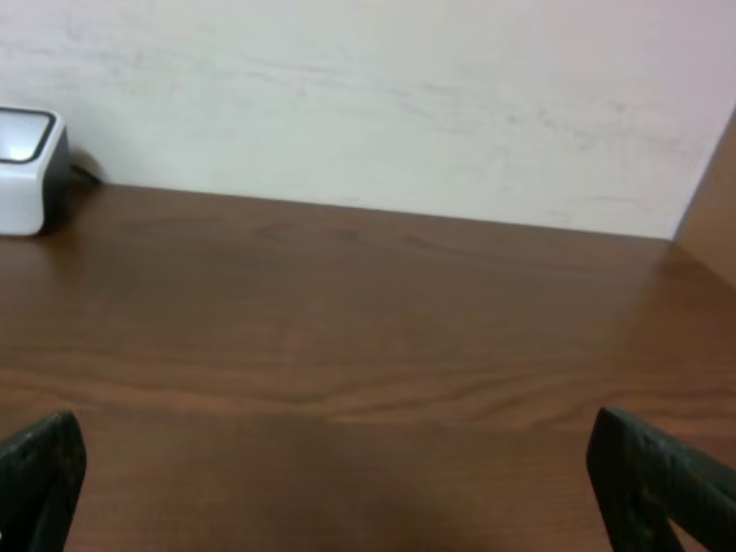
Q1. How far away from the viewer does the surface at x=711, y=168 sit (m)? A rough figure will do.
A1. I'd say 0.66 metres.

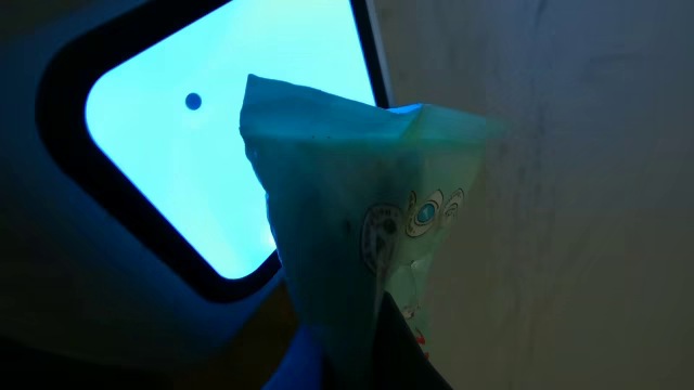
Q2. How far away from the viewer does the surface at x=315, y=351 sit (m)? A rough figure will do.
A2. I'd say 0.07 metres.

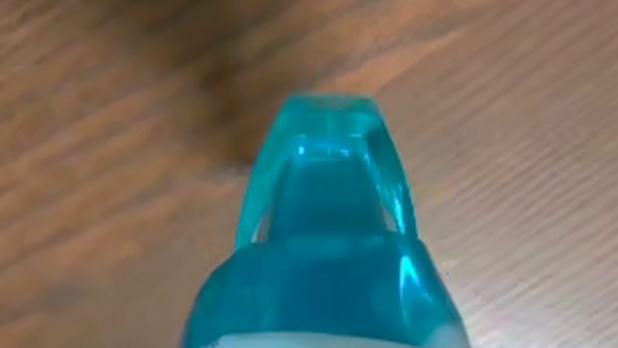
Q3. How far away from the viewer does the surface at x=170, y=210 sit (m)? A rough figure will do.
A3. I'd say 0.26 metres.

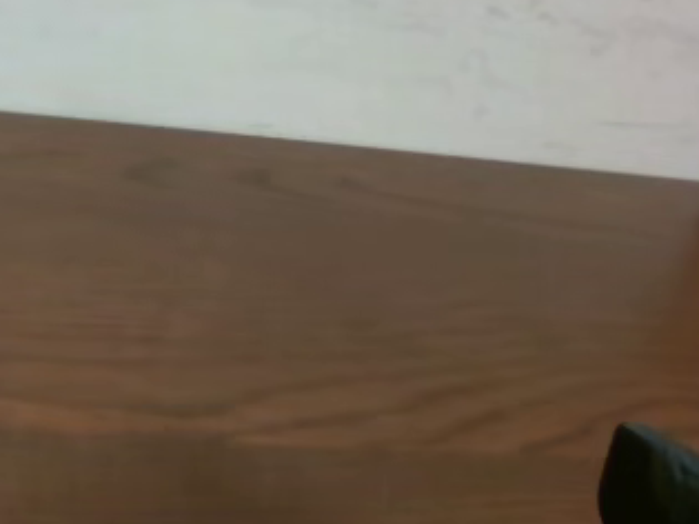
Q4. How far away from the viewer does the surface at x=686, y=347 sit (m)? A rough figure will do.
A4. I'd say 0.48 metres.

